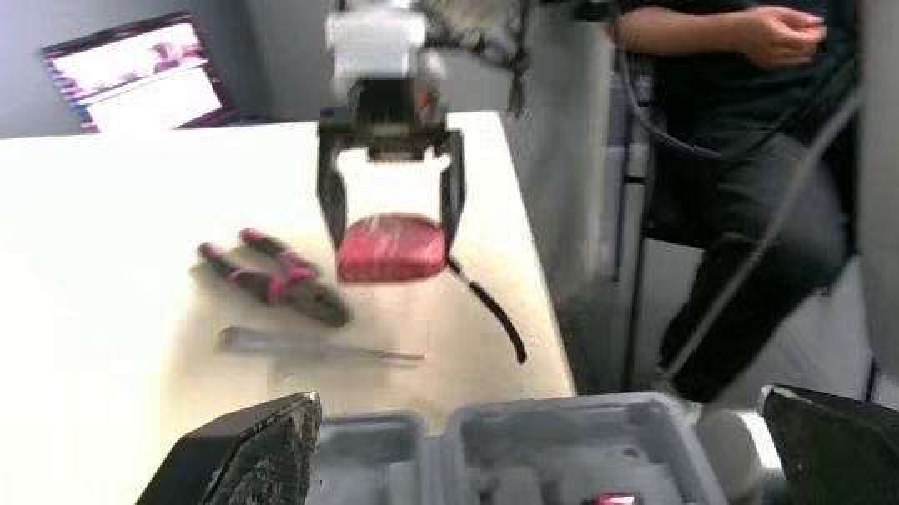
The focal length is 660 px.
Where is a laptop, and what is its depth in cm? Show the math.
Position in the image: (140, 75)
Edge pixels: (71, 103), (213, 65)
Apparent size = sqrt((213 - 71)**2 + (103 - 65)**2) = 147 px
Physical size ~ 21.4 cm
Depth = focal length * physical size / apparent size = 660 * 21.4 / 147 = 96.1 cm
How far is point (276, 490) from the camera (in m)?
0.083
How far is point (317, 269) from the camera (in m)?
0.455
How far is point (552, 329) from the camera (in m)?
0.404
